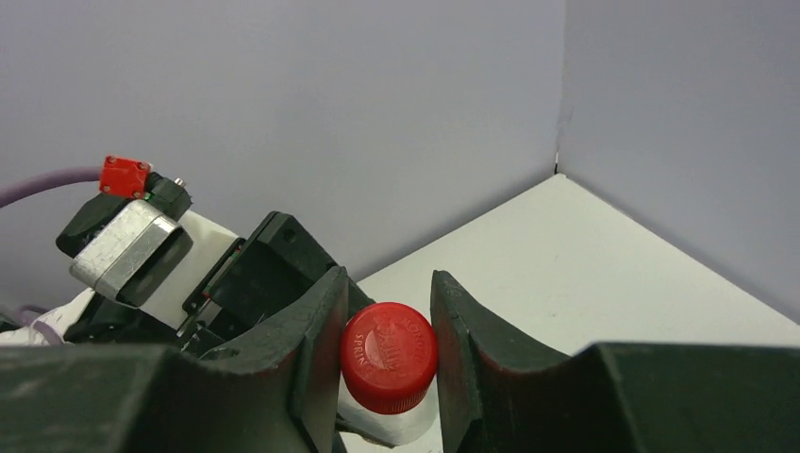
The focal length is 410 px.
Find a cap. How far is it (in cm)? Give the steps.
Pixel: (390, 353)
Opposite edges: (389, 302), (389, 413)
Size in pixels = 413 − 302 = 111 px
Real size ≈ 3.1 cm
Depth = focal length × real size ÷ size in pixels = 410 × 3.1 ÷ 111 = 11.5 cm
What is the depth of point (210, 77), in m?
0.538
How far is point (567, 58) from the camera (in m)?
0.798
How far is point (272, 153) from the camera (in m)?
0.637
